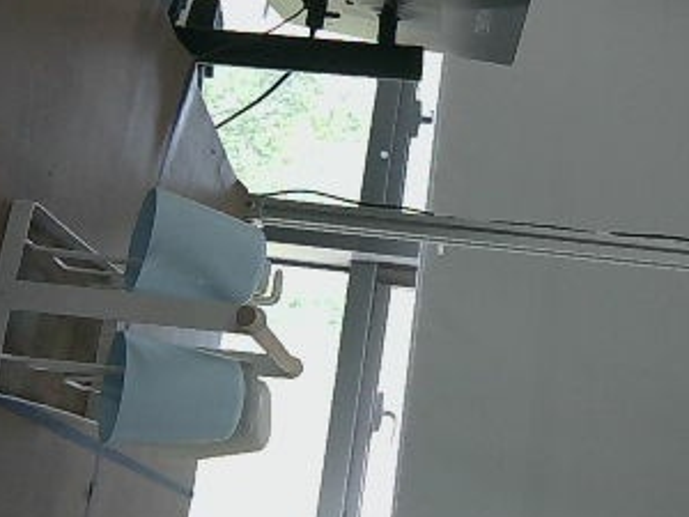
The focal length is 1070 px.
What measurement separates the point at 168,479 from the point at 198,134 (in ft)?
1.27

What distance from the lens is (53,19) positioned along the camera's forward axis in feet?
2.53

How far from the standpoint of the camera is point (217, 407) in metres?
0.72

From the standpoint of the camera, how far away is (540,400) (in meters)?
2.52

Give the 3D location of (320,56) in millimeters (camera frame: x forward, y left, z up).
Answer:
(1234, 27, 231)

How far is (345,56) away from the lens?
1.23 meters

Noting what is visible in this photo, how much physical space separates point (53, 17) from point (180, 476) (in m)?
0.66

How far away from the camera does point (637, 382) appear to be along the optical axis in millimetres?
2506

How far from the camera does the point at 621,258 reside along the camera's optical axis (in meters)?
1.42

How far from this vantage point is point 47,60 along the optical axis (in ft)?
2.51

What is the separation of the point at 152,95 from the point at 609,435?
5.840 ft

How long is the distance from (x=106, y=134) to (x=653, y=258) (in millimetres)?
799

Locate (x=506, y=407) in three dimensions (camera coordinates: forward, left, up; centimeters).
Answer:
(252.4, -38.7, -35.7)

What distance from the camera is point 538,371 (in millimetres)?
2534

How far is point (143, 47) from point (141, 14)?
30 mm

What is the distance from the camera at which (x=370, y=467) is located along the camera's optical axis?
2.73 metres

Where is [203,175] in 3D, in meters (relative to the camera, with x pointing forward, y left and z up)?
(1.218, 0.157, 0.093)
